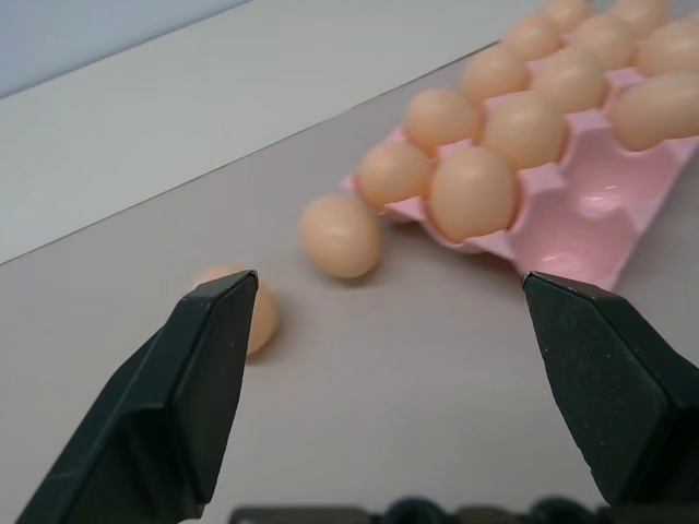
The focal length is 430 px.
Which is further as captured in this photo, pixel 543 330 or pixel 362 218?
pixel 362 218

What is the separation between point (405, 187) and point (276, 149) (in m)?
0.138

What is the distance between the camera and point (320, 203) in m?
0.211

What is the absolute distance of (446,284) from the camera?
0.659 ft

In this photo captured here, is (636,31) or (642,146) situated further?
(636,31)

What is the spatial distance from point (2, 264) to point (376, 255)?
0.845ft

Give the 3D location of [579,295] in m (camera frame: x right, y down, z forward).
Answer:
(0.044, 0.006, 0.082)

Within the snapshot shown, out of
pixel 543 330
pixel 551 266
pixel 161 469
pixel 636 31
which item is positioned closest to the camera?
pixel 161 469

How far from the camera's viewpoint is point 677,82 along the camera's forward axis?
188 mm

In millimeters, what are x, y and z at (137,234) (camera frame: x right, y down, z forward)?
(-137, -20, 274)

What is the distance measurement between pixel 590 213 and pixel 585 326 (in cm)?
12.6

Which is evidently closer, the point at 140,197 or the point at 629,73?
the point at 629,73

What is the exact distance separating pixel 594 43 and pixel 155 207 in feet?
0.935

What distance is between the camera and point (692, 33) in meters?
0.210

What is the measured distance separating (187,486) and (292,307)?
0.471ft

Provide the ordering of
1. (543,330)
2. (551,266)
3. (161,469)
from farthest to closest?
(551,266) → (543,330) → (161,469)

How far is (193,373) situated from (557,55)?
9.67 inches

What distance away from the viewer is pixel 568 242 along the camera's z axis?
7.28 inches

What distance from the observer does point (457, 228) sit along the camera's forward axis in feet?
0.622

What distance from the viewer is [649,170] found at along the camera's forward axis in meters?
0.190

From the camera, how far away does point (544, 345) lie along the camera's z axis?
0.307 ft

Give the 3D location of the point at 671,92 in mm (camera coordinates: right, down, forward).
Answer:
(142, -76, 186)

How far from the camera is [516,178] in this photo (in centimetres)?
19.7
